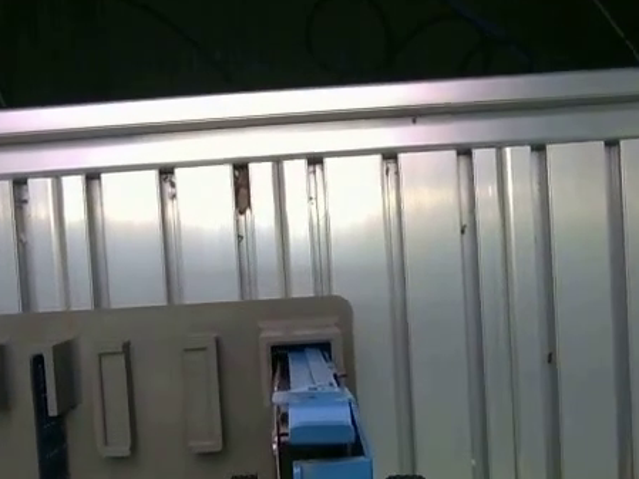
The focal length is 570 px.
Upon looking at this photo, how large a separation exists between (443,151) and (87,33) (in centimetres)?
105.5

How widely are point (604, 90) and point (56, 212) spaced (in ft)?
0.98

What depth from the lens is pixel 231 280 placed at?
29.9cm

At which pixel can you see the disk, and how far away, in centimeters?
(320, 421), 14.0 centimeters

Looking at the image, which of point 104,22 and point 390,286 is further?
point 104,22

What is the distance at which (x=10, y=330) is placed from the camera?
11.23 inches

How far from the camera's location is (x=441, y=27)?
117.5 cm

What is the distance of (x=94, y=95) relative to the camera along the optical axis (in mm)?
1138

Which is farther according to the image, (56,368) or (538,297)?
(538,297)

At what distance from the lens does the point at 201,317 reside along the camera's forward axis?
0.29 m

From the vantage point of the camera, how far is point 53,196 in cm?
29.8

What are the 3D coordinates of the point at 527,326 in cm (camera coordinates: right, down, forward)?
(11.2, 4.7, 30.8)

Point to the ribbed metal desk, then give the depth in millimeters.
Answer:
(518, 364), 306 millimeters

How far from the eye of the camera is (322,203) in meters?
0.31

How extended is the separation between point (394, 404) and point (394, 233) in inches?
3.62

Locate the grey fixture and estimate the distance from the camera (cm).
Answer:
[150, 364], 28.6 cm

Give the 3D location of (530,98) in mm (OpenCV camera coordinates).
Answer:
(111, -74, 310)

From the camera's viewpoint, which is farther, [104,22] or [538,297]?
[104,22]

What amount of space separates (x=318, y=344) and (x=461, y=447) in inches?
4.25

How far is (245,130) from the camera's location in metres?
0.30
